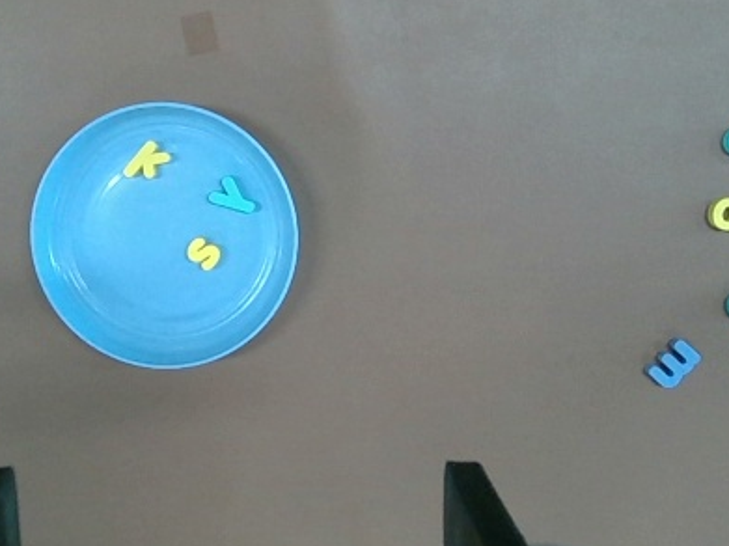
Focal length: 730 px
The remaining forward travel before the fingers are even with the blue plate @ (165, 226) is thirty-nine centimetres.
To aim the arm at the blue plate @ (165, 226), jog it eight centimetres to the left and one centimetre up.
